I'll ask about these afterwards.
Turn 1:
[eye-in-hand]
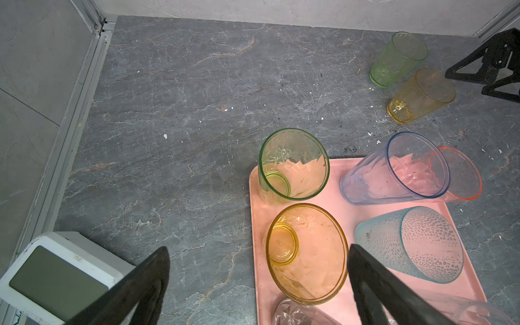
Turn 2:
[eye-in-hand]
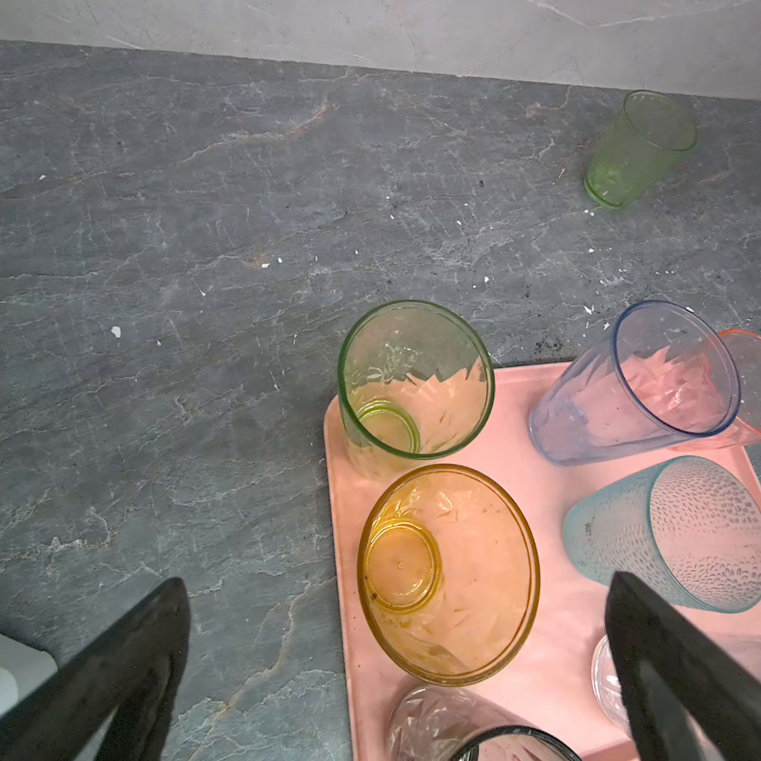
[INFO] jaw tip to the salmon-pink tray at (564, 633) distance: 29.0 cm
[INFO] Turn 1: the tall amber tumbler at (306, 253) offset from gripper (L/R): Right: 7.1 cm
